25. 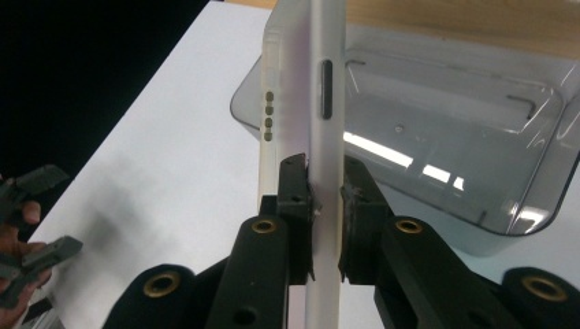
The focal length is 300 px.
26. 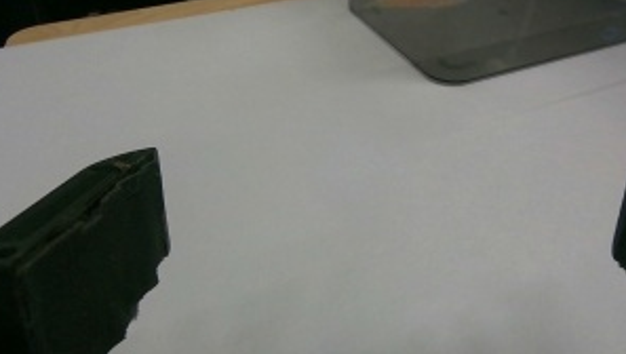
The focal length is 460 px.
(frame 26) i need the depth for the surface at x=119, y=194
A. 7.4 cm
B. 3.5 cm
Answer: A
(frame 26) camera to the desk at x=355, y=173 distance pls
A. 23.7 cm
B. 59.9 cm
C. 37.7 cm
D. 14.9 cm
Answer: A
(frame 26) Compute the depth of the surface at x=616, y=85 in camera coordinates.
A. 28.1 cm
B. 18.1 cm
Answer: A
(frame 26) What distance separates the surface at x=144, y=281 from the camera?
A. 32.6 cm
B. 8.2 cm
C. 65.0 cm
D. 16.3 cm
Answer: B
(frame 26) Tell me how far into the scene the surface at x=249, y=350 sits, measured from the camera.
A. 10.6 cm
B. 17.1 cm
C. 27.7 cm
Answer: B
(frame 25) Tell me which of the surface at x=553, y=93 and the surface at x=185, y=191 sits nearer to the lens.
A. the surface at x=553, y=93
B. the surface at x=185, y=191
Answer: A
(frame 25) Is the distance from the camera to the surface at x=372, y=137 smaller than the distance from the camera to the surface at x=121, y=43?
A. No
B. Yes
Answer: B
